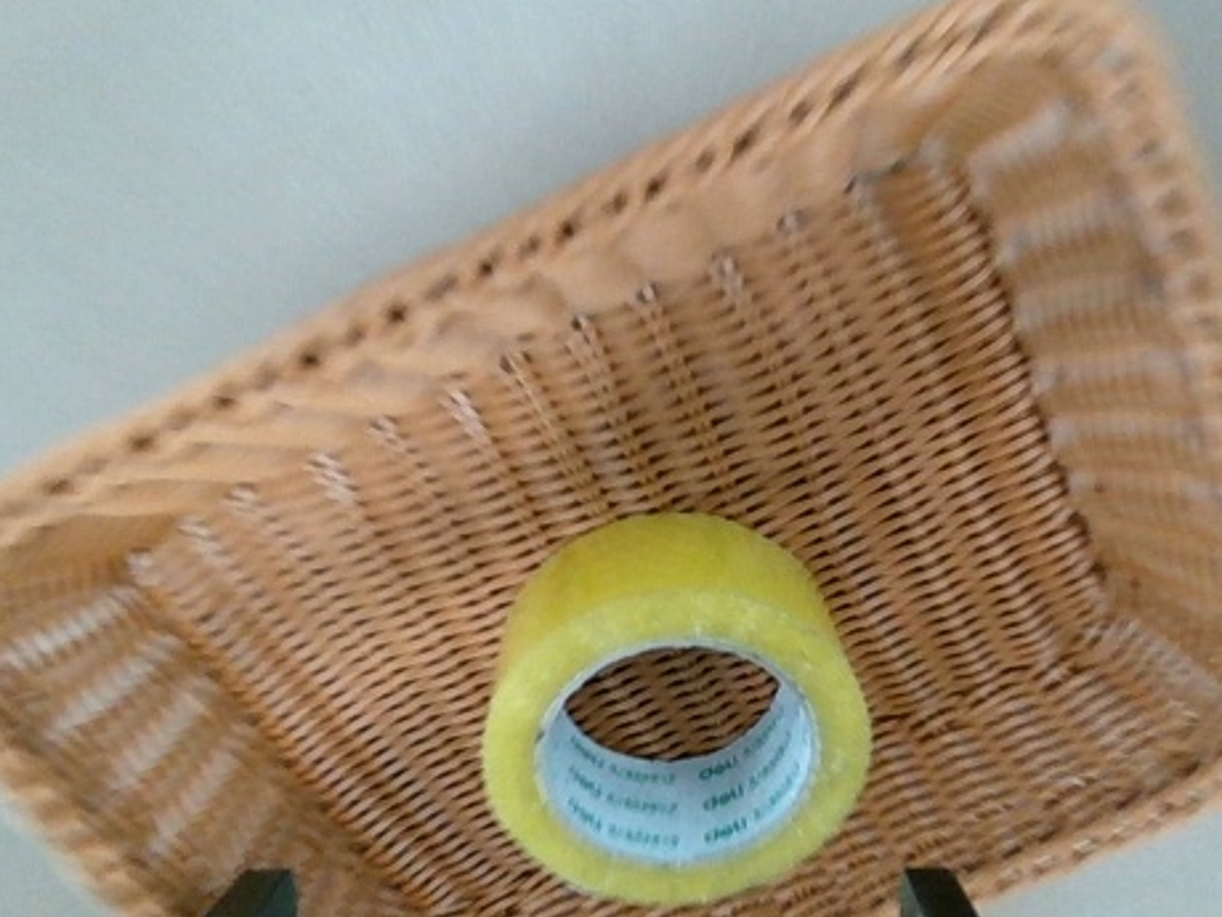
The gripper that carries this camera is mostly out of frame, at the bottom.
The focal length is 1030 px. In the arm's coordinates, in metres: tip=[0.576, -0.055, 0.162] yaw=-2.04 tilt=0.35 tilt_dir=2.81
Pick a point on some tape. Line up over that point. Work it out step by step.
Tape: pixel (654, 612)
Spot straight below the gripper: (602, 488)
Offset right in the picture ≈ 0.013 m
Offset up in the picture ≈ -0.017 m
Picture right, in the arm's axes = (cos(yaw), sin(yaw)) = (cos(-2.04), sin(-2.04)) = (-0.452, -0.892)
Picture up, in the arm's axes = (-sin(yaw), cos(yaw)) = (0.892, -0.452)
Move = offset right × picture right + offset up × picture up = 0.013 × (-0.452, -0.892) + (-0.017) × (0.892, -0.452) = (-0.021, -0.004) m
New position = tip + move = (0.576, -0.055) + (-0.021, -0.004) = (0.555, -0.059) m
Distance to move = √((-0.021)² + (-0.004)²) = 0.021 m
Lined up to begin with (within 0.02 m)? 0.021 ≥ 0.02, so no
